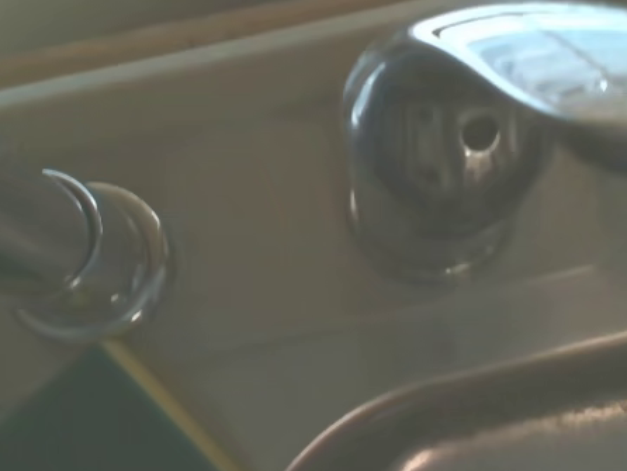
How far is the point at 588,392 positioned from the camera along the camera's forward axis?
0.42m

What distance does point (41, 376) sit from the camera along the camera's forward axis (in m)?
0.25

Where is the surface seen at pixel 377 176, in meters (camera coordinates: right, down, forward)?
(0.014, -0.013, 0.181)

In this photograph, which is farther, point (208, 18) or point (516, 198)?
point (208, 18)

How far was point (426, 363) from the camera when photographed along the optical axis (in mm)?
244

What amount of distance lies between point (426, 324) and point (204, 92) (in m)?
0.10

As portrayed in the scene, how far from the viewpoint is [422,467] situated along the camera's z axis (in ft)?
1.38

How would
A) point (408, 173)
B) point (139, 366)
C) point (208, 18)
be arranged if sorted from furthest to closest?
point (208, 18) → point (139, 366) → point (408, 173)

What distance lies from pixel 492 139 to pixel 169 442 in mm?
121

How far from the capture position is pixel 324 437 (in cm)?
24.4

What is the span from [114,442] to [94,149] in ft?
0.29

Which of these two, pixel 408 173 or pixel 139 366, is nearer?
pixel 408 173

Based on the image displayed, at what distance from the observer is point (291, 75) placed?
26.3 centimetres

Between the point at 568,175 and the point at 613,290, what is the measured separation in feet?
0.12

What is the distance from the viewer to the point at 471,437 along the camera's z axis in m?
0.42

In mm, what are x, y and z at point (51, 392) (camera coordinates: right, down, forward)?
(-70, 42, 232)

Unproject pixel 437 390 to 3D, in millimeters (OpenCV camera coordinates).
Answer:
(36, 45, 243)

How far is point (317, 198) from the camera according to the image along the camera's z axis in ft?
0.83

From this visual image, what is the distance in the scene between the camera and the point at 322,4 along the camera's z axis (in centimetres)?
29.5

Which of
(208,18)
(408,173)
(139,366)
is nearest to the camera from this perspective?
(408,173)

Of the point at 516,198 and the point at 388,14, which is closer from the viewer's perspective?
the point at 516,198

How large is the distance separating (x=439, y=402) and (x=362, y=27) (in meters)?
0.12
